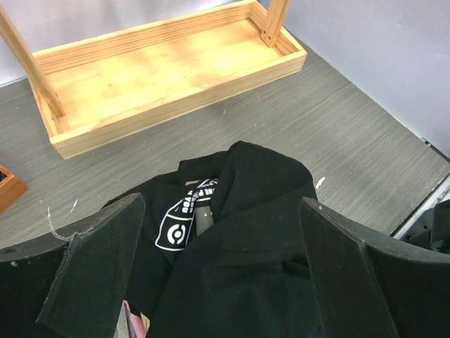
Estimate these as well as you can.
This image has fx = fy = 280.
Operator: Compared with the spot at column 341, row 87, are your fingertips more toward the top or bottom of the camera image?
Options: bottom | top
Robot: bottom
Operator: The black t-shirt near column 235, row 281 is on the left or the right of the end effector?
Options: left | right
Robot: right
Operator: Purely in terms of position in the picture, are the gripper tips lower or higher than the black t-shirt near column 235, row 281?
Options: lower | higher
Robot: higher
